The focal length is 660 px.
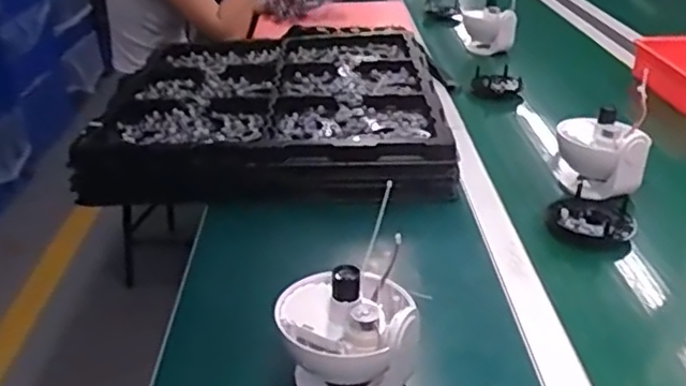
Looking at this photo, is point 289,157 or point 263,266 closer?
point 263,266

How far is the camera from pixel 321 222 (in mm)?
817

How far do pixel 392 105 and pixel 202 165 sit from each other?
304mm

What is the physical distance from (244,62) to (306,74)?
0.444 feet

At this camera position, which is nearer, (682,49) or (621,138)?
(621,138)

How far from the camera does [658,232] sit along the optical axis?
1227 millimetres

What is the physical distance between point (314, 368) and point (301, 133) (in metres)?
0.45

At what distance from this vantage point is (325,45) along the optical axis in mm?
1260

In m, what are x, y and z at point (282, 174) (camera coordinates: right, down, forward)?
(-0.077, -0.024, 0.849)

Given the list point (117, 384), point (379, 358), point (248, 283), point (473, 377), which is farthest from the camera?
point (117, 384)

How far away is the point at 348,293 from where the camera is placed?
21.55 inches

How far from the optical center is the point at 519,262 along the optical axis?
0.76m

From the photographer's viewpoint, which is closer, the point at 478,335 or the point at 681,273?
the point at 478,335

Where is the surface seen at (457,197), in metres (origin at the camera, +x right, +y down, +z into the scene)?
(0.147, 0.006, 0.853)

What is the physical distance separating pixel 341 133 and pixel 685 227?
691 millimetres

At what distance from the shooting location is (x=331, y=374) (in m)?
0.54

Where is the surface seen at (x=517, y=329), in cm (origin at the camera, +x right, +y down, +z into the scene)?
(17.5, 13.7, 66.6)

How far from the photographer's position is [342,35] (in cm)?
127.6

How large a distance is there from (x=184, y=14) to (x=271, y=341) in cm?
110.0

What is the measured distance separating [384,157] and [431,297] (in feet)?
0.78

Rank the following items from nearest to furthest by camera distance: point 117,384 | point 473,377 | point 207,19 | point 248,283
1. point 473,377
2. point 248,283
3. point 207,19
4. point 117,384

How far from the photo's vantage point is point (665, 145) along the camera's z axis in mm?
1168

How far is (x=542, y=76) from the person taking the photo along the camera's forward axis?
1.45 m
